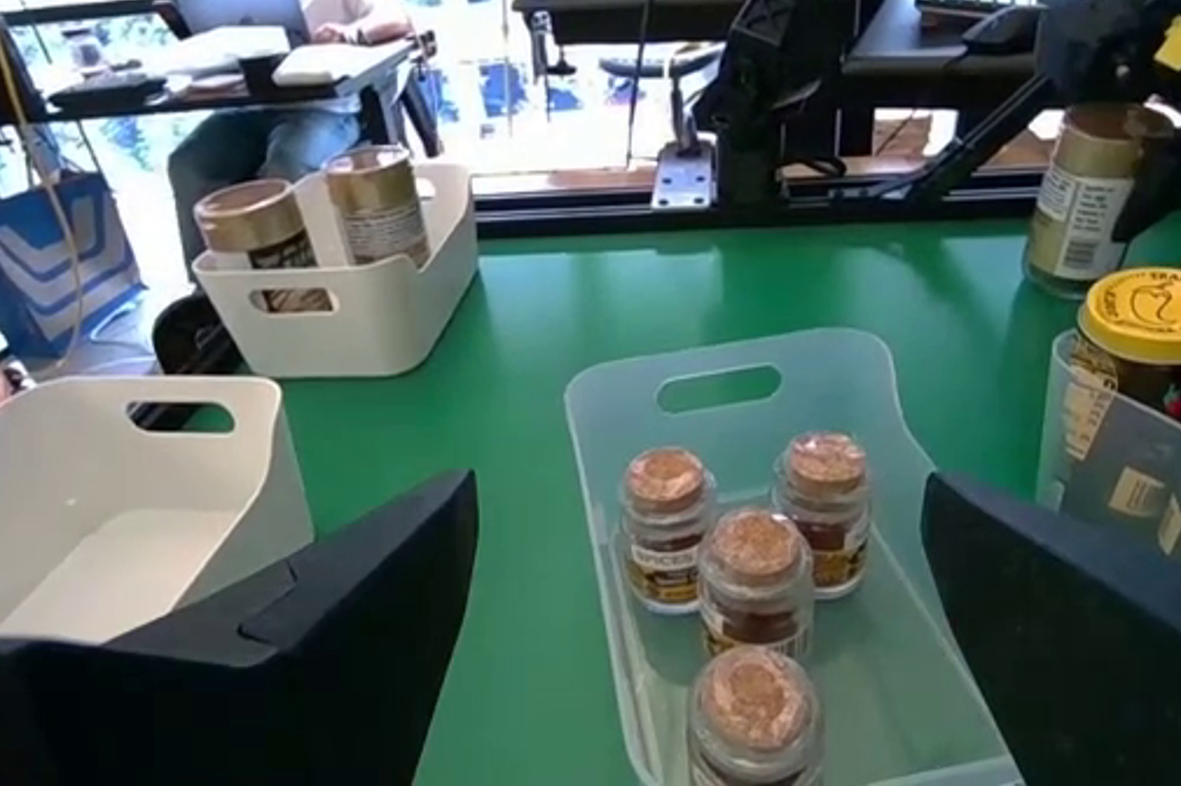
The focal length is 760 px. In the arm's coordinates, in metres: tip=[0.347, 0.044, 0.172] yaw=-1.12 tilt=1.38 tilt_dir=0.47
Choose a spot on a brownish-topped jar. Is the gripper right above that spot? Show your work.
Brownish-topped jar: pixel (819, 494)
Going straight down, the gripper lands: below the picture
Error right in the picture ≈ 0.055 m
Error up in the picture ≈ 0.138 m
Picture right, in the arm's axes = (cos(yaw), sin(yaw)) = (cos(-1.12), sin(-1.12)) = (0.436, -0.900)
Picture up, in the arm's axes = (-sin(yaw), cos(yaw)) = (0.900, 0.436)
Move = error right × picture right + error up × picture up = 0.055 × (0.436, -0.900) + 0.138 × (0.900, 0.436) = (0.148, 0.011) m
Target = tip + move = (0.347, 0.044) + (0.148, 0.011) = (0.495, 0.055) m
Distance to move = √(0.148² + 0.011²) = 0.148 m
Lined up (within 0.02 m)? 0.148 ≥ 0.02, so no
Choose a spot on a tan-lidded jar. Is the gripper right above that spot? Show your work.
Tan-lidded jar: pixel (667, 480)
Going straight down, the gripper lands: below the picture
Error right in the picture ≈ -0.001 m
Error up in the picture ≈ 0.140 m
Picture right, in the arm's axes = (cos(yaw), sin(yaw)) = (cos(-1.12), sin(-1.12)) = (0.436, -0.900)
Picture up, in the arm's axes = (-sin(yaw), cos(yaw)) = (0.900, 0.436)
Move = error right × picture right + error up × picture up = -0.001 × (0.436, -0.900) + 0.140 × (0.900, 0.436) = (0.126, 0.062) m
Target = tip + move = (0.347, 0.044) + (0.126, 0.062) = (0.473, 0.106) m
Distance to move = √(0.126² + 0.062²) = 0.140 m
Lined up (within 0.02 m)? 0.140 ≥ 0.02, so no
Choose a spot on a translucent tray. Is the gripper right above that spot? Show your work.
Translucent tray: pixel (913, 735)
Going straight down, the gripper lands: below the picture
Error right in the picture ≈ 0.078 m
Error up in the picture ≈ 0.078 m
Picture right, in the arm's axes = (cos(yaw), sin(yaw)) = (cos(-1.12), sin(-1.12)) = (0.436, -0.900)
Picture up, in the arm's axes = (-sin(yaw), cos(yaw)) = (0.900, 0.436)
Move = error right × picture right + error up × picture up = 0.078 × (0.436, -0.900) + 0.078 × (0.900, 0.436) = (0.104, -0.036) m
Target = tip + move = (0.347, 0.044) + (0.104, -0.036) = (0.451, 0.008) m
Distance to move = √(0.104² + (-0.036)²) = 0.110 m
Lined up (within 0.02 m)? 0.110 ≥ 0.02, so no
